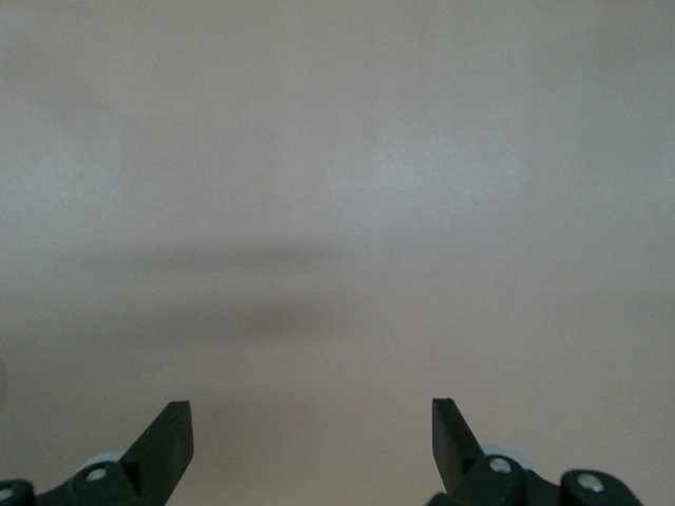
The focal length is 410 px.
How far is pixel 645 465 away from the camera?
58.8 centimetres

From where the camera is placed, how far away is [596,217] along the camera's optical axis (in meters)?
0.553

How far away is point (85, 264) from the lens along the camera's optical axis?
1.848 feet

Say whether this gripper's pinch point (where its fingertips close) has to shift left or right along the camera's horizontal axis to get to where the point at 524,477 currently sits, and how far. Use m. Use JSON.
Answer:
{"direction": "right", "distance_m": 0.056}

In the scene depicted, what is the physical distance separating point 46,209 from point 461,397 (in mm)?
636

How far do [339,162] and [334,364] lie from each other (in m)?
0.279

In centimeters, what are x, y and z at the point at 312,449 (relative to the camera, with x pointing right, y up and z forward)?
(-3.9, -28.3, 58.9)

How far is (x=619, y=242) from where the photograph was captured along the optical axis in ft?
1.825

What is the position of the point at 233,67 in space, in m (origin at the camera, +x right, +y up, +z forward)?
(-0.140, 0.247, 0.536)

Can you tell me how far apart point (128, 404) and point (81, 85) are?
0.445 metres

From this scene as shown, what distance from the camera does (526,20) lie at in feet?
1.730

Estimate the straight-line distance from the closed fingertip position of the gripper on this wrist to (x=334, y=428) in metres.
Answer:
0.463

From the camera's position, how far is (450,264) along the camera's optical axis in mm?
561

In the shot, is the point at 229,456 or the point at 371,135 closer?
the point at 371,135

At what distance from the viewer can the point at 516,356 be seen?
574 millimetres

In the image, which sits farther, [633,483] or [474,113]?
[633,483]

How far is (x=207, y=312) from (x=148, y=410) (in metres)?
0.171

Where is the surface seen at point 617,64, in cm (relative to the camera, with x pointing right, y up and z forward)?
(36.5, 25.0, 53.2)

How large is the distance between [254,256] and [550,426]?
0.487m

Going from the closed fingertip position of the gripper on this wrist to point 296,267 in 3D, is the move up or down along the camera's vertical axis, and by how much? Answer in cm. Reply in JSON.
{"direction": "up", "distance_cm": 4.3}

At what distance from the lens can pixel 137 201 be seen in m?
0.555

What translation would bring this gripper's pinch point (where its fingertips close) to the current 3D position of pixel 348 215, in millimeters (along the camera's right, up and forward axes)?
(23, 113, 391)

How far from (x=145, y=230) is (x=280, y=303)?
8.29 inches

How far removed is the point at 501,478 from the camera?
0.098 m

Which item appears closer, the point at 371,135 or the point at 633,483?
the point at 371,135
